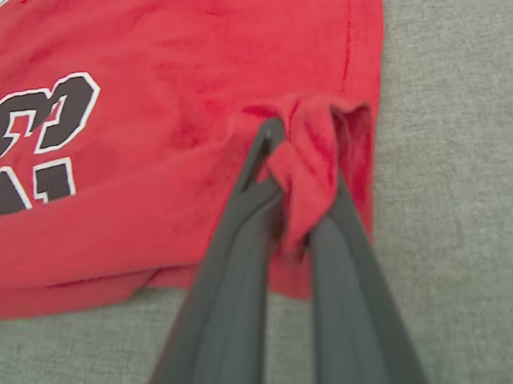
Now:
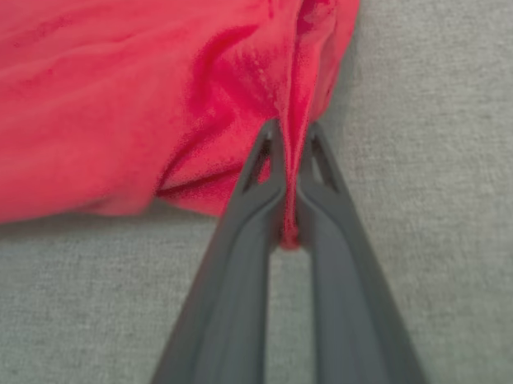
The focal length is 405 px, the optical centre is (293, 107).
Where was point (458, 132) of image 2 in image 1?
out of view
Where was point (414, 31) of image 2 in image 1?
out of view
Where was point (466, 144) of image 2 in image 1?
out of view
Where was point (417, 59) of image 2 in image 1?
out of view
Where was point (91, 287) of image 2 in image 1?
out of view
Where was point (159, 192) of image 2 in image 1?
out of view
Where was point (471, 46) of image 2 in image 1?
out of view
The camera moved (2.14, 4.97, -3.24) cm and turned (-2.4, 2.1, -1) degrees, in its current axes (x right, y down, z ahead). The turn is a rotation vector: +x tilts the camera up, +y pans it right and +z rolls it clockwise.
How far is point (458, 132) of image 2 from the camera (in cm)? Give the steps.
In image 1: out of view, so can't triangulate
Depth by eye ~ 14.6 cm
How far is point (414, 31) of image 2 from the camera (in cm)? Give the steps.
In image 1: out of view, so can't triangulate
Depth by eye ~ 17.2 cm
